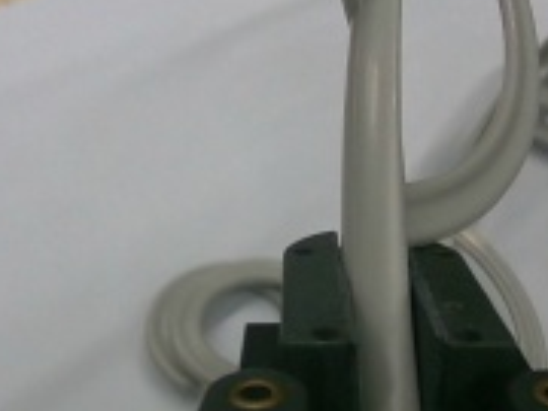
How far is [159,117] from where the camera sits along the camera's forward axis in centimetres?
34.0

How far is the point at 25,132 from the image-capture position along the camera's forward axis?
12.91 inches

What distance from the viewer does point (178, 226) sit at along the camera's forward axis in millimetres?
295

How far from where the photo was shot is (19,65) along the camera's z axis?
360 mm

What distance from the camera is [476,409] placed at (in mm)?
76

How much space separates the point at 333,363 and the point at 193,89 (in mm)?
295

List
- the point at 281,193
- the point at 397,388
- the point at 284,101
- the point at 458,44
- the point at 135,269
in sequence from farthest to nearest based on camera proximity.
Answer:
the point at 458,44
the point at 284,101
the point at 281,193
the point at 135,269
the point at 397,388

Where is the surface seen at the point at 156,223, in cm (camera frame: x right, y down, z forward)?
(-5.1, 0.8, 29.5)

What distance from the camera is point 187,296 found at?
0.873ft

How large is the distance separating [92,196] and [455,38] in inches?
9.31

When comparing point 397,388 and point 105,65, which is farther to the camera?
point 105,65

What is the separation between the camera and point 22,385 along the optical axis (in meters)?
0.243

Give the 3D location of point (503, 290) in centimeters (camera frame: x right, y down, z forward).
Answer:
(9.9, 3.7, 27.8)

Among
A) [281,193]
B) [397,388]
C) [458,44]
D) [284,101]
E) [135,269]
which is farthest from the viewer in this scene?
[458,44]

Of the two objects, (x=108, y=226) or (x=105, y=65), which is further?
(x=105, y=65)

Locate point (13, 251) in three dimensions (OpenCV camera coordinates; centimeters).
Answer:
(-10.8, 1.9, 28.1)

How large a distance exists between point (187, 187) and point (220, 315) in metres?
0.072

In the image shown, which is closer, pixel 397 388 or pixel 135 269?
pixel 397 388

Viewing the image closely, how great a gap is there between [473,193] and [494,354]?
5.3 cm

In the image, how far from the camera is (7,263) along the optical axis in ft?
0.910

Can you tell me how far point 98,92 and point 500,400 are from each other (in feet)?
1.023

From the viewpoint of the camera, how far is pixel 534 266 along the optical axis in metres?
0.292

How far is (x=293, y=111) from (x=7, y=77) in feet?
0.488
